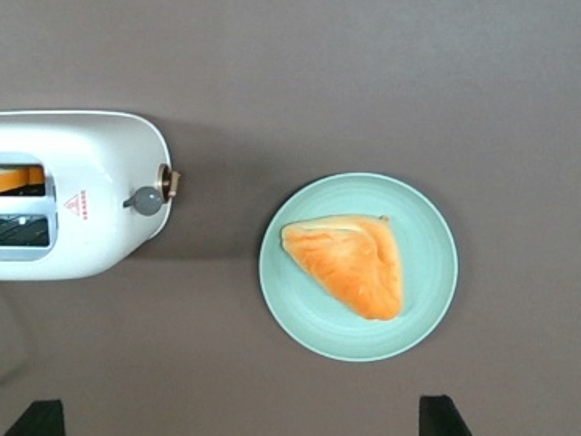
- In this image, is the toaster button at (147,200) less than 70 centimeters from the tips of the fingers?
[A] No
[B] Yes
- B
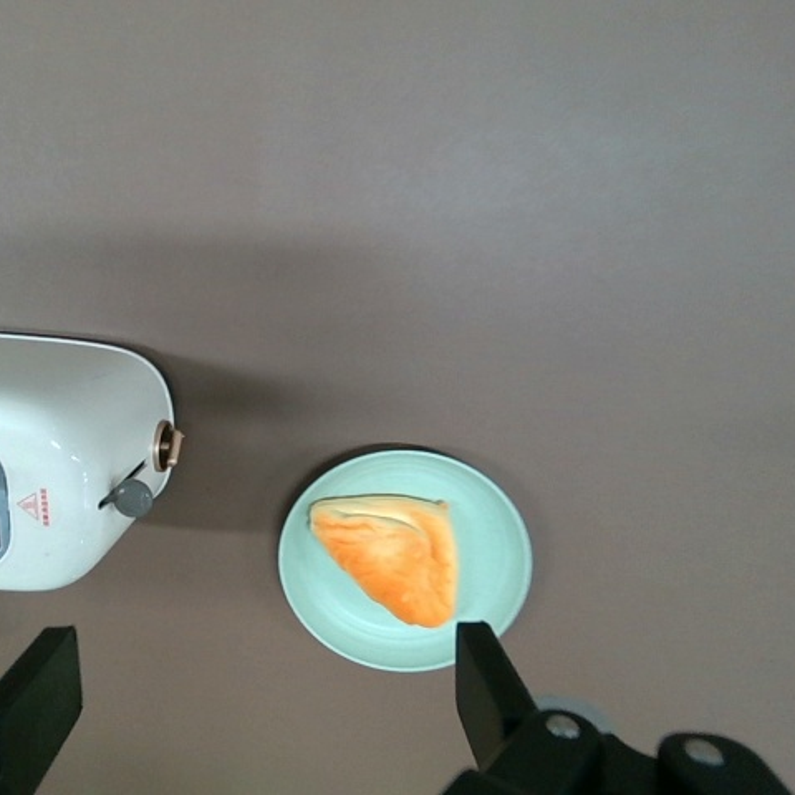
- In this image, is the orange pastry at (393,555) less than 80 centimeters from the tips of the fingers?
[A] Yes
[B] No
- A
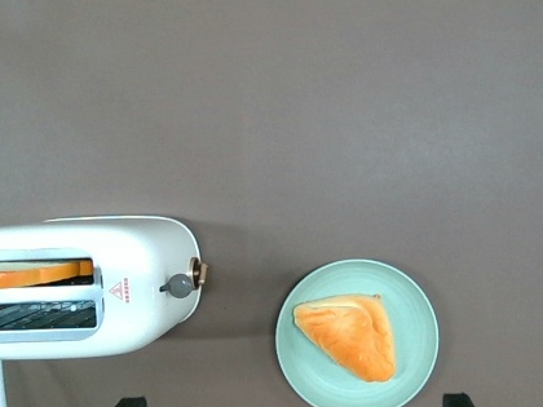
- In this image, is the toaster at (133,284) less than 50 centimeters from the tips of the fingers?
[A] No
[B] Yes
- B
